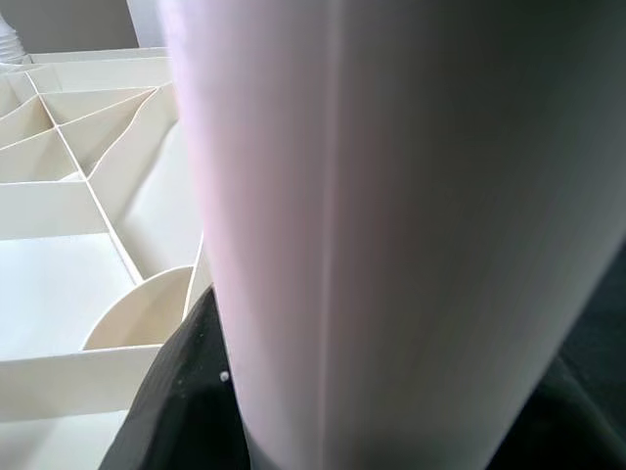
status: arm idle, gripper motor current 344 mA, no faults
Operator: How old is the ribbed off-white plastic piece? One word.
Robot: Unknown
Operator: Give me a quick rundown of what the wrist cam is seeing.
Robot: A smooth, pale, slightly pinkish column fills most of the view close to the camera, with its right side in shadow. Behind it on the left is an off-white plastic structure divided by straight and curved ribs. Dark parts, probably the gripper's, show at the bottom on either side of the column.
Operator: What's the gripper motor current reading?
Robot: 344 mA
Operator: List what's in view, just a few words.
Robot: Pale smooth column, ribbed off-white plastic structure, dark gripper parts
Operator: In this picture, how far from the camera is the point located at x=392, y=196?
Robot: 4.6 centimeters
